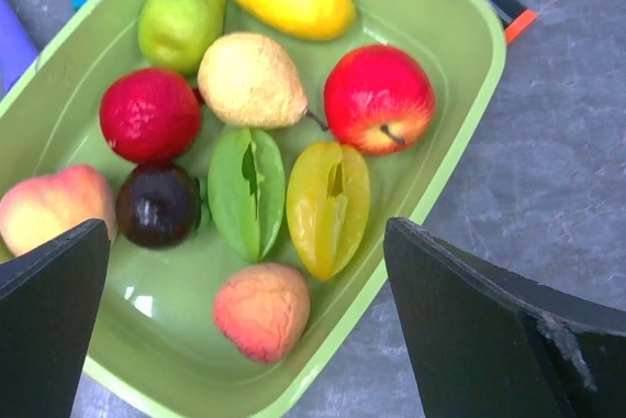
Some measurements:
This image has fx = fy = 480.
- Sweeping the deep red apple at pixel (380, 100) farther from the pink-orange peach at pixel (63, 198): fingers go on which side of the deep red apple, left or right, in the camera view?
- left
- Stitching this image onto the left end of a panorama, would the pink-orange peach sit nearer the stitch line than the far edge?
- no
